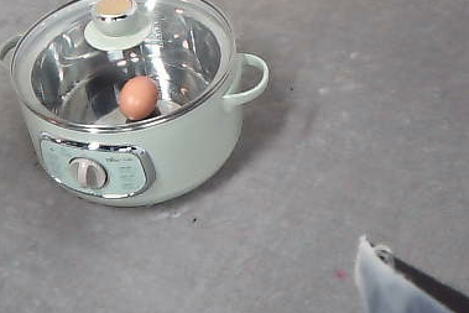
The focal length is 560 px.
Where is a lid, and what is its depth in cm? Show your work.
Location: (115, 35)
Edge pixels: (12, 77), (233, 40)
Apparent size = √((233 - 12)² + (77 - 40)²) = 224 px
Real size ≈ 23.7 cm
Depth = focal length × real size / apparent size = 560 × 23.7 / 224 = 59.2 cm
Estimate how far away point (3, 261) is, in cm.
58.8
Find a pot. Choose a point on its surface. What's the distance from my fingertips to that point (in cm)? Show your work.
Where the fingertips would meet: pixel (183, 255), depth ≈ 13.4 cm
Pot: pixel (71, 66), depth ≈ 66.1 cm
Forward = object depth - fingertip depth = 66.1 - 13.4 = 52.7 cm
Right of the fingertips ≈ -13.4 cm
Down from the fingertips ≈ -12.3 cm
Distance = √(forward² + right² + down²) = √(52.7² + (-13.4)² + (-12.3)²) = 55.8 cm
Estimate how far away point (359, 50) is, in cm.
76.1
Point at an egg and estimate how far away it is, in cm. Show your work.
Location: (140, 90)
Edge pixels: (119, 97), (157, 97)
Apparent size = 157 - 119 = 38 px
Real size ≈ 4.4 cm
Depth = focal length × real size / apparent size = 560 × 4.4 / 38 = 64.8 cm
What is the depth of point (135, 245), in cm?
58.6
